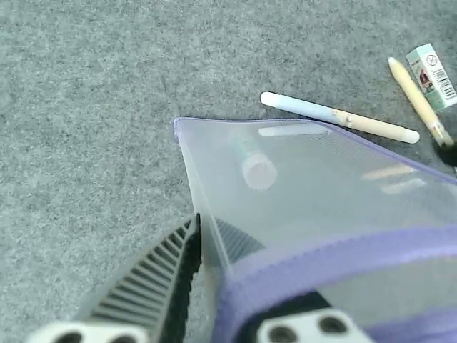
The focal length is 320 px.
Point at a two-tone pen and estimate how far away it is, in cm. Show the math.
Location: (335, 118)
Opposite edges: (260, 96), (419, 139)
Size in the image = sqrt((419 - 260)^2 + (139 - 96)^2) = 165 px
Physical size ≈ 14.3 cm
Depth = focal length * physical size / size in the image = 320 * 14.3 / 165 = 27.7 cm
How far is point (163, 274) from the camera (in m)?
0.098
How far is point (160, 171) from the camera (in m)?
0.266
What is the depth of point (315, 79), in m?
0.289
